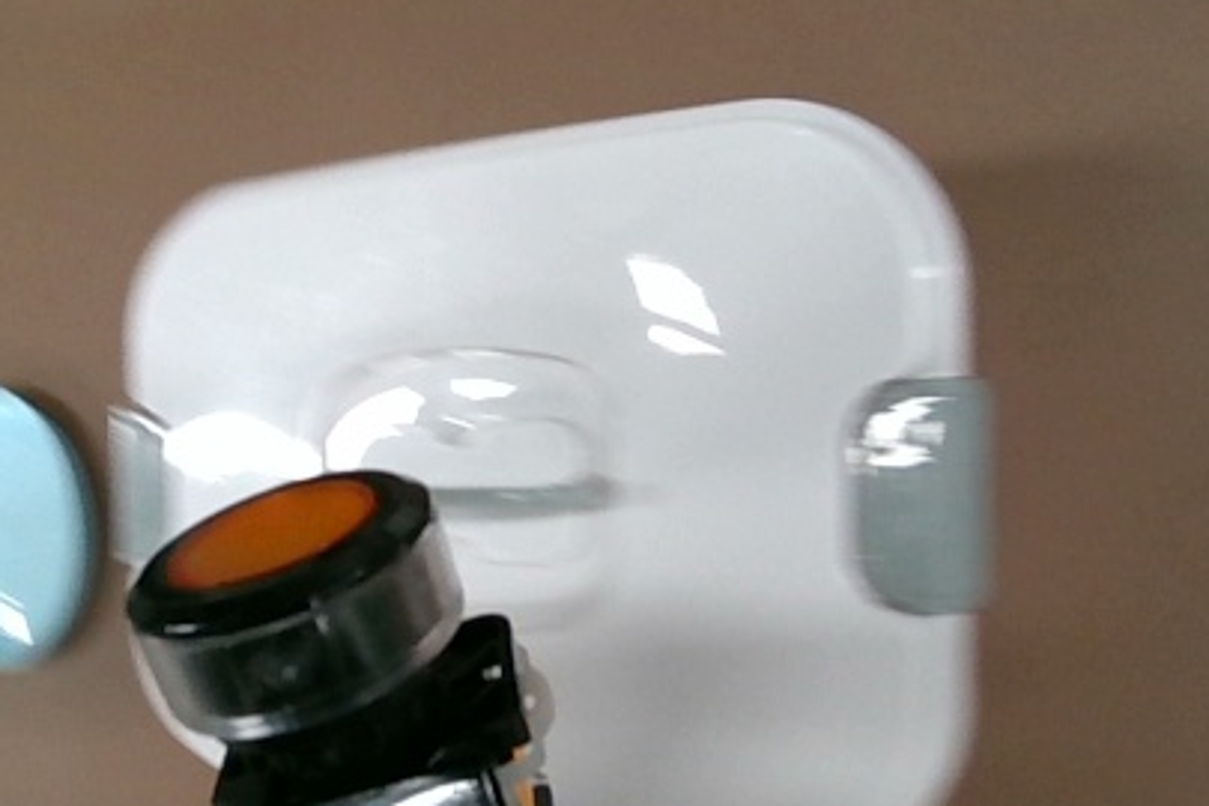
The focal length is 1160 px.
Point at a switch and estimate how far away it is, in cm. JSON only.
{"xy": [288, 601], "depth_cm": 12.2}
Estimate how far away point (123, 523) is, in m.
0.484
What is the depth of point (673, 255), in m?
0.362
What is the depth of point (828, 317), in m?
0.338
